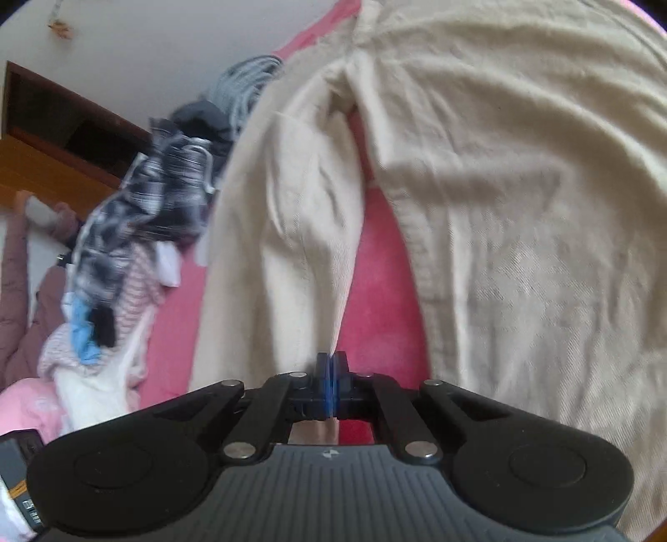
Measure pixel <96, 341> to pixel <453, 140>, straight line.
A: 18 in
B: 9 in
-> A
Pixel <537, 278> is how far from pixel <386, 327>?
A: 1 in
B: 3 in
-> B
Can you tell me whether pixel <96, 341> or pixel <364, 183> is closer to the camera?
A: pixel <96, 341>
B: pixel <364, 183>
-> B
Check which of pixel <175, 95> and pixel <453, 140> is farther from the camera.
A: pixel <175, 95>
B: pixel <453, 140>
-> A
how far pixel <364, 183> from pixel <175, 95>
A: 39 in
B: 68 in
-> B
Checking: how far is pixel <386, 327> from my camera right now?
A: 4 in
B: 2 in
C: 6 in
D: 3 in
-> C
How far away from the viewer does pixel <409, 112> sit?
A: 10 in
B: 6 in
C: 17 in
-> B
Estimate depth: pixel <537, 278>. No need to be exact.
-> 4 in.
